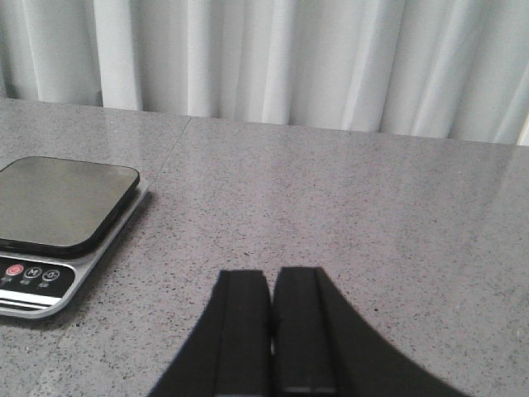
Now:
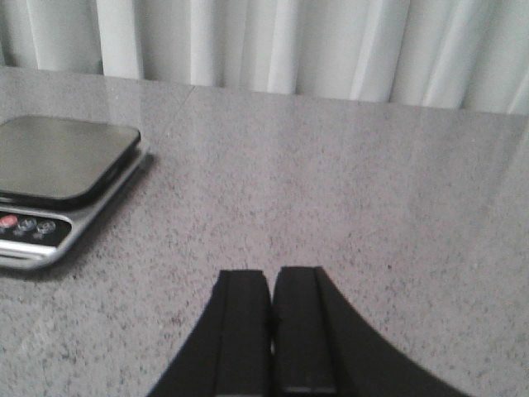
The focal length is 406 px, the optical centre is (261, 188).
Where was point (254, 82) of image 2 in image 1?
[249, 112]
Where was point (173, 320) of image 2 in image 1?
hidden
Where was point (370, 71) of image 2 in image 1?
[361, 102]
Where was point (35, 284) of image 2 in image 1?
[41, 333]
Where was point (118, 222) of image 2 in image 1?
[118, 266]
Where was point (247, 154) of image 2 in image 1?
[242, 190]
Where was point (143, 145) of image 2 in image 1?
[142, 184]
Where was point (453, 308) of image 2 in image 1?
[435, 352]
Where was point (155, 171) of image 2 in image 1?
[154, 210]
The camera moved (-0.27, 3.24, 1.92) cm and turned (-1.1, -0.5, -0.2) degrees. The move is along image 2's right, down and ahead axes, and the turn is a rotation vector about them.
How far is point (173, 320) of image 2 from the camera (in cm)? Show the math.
Same point in image 1: hidden, so can't triangulate
Depth ≈ 26.0 cm
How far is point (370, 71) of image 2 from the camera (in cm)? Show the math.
Same point in image 1: (361, 102)
Lens distortion: small
With the camera's turn undone = (361, 102) rotated by (1.1, 0.5, 0.2) degrees = (366, 94)
Shift in y = 94 − 71 = 23 px
Pixels from centre = 94 − 188 = -94 px
Depth = (focal length × move down − pixels from centre × move ahead) / shift = (406 × 3.24 − (-94) × 1.92) / 23 = (1315.44 − (-180.48)) / 23 = 1495.92 / 23 = 65.0 cm
